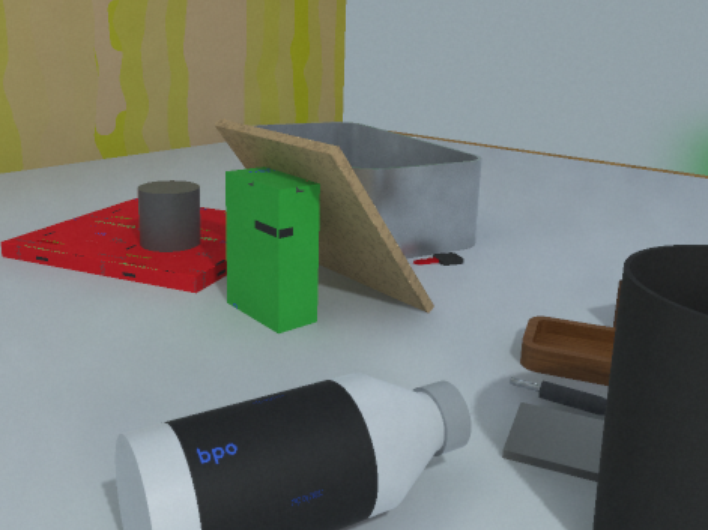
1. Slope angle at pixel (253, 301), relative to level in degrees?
90
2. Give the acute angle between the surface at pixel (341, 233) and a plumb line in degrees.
37
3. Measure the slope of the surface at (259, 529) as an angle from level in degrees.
90
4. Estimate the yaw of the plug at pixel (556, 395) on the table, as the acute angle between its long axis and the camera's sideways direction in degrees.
31
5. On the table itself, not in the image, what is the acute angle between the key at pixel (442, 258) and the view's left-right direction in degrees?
20
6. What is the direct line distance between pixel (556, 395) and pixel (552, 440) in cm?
4.2
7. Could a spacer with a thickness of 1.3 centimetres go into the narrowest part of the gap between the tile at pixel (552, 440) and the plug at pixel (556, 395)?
no
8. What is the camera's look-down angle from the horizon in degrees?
19
